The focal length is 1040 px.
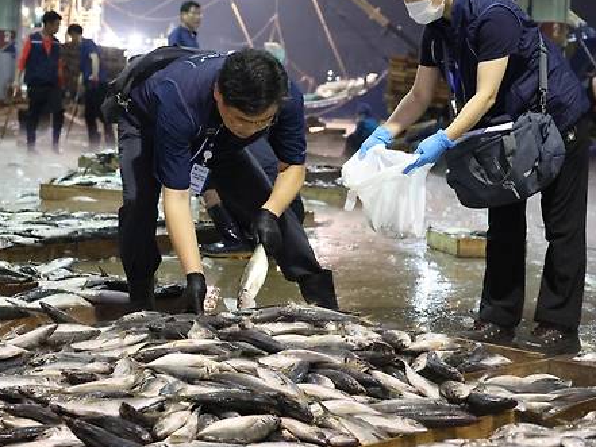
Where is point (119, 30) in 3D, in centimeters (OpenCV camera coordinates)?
(-965, -1046, 5576)

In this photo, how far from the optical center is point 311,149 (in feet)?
82.0

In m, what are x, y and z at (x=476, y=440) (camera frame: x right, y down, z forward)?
(0.56, 0.68, 3.27)

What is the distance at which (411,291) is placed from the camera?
6.93 metres

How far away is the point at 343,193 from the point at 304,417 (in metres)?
9.09

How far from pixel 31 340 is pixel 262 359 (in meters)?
1.00

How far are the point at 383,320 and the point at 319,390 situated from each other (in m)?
2.33

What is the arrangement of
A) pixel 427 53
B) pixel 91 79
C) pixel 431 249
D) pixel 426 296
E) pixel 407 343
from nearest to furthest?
1. pixel 407 343
2. pixel 427 53
3. pixel 426 296
4. pixel 431 249
5. pixel 91 79

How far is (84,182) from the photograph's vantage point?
38.5 feet

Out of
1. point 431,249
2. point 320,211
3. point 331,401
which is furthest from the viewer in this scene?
point 320,211

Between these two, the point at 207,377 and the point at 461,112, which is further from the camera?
the point at 461,112

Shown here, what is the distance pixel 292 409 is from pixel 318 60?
56.1 metres

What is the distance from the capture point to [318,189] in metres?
12.5

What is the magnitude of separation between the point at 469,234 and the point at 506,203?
3.84 m

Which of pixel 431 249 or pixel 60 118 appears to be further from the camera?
pixel 60 118

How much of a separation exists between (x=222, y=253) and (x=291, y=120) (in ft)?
10.5

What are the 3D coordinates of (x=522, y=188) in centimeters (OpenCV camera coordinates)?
(105, -17, 491)

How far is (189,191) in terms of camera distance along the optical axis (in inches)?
190

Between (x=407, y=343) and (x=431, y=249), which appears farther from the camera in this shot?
(x=431, y=249)

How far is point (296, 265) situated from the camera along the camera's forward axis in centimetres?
534

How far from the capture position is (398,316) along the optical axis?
606 cm

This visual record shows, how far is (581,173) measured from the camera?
5.27 m

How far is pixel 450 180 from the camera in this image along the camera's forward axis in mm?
5154
